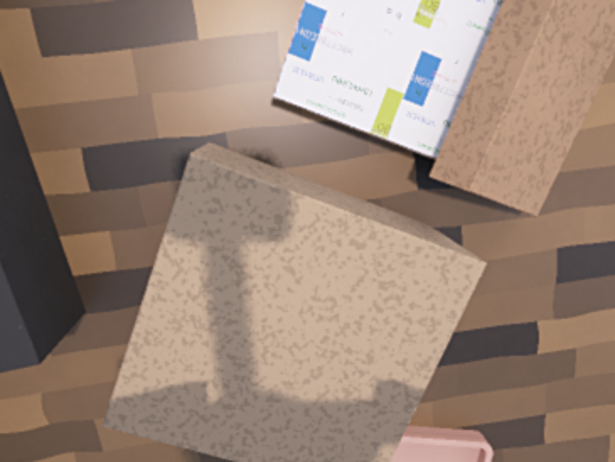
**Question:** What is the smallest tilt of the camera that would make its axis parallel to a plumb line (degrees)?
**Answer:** 14°.

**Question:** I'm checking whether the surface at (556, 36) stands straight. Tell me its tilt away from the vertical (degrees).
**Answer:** 57°.

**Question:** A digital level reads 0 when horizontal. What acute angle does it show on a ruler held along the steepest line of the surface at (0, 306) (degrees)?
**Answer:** 0°.

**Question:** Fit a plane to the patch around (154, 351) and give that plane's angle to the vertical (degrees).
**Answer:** 90°.

